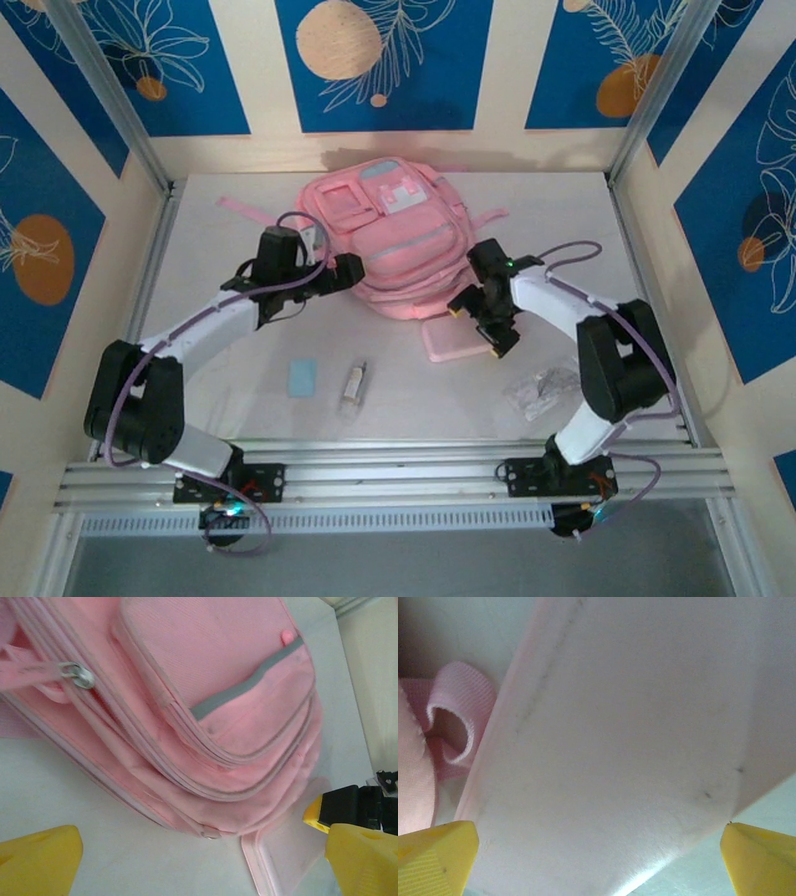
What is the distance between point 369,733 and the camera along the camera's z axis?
649 mm

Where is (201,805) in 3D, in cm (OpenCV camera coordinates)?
(0.1, 4.0, 16.7)

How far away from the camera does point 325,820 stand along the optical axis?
10.19 inches

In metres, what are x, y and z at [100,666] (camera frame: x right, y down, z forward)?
(-0.055, -0.044, 0.134)

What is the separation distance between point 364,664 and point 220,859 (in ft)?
2.186

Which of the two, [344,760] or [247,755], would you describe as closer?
[247,755]

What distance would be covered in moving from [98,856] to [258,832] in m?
0.178

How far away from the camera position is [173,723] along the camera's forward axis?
5.68 inches

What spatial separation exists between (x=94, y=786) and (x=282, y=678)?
0.617ft

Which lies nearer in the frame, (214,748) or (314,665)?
(214,748)

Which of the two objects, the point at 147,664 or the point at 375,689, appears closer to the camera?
the point at 147,664

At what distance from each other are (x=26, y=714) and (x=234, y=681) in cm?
14.1

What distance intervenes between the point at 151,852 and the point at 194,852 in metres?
0.048

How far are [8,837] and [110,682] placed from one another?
5.04 inches

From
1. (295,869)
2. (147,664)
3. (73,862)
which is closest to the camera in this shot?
(73,862)

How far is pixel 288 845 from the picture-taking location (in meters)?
0.326

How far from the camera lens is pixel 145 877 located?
0.698 feet

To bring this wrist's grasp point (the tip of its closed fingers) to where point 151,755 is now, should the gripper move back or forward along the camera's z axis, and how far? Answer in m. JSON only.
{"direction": "forward", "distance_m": 0.052}

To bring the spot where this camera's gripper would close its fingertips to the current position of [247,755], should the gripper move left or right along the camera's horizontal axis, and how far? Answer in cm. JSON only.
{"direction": "right", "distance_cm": 3.5}

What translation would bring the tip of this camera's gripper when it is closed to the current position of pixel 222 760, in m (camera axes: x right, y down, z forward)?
(0.015, -0.025, 0.074)

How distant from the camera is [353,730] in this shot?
570 millimetres

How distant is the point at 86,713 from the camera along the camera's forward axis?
0.441 feet

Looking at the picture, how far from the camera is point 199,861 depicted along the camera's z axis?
24.9cm

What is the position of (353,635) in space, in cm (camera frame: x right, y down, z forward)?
(42.4, -30.4, 66.6)

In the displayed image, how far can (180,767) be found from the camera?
0.158 meters

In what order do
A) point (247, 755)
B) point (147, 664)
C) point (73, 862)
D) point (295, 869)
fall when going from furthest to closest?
point (295, 869) → point (247, 755) → point (147, 664) → point (73, 862)

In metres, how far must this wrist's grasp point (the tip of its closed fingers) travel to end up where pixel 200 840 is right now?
0.174
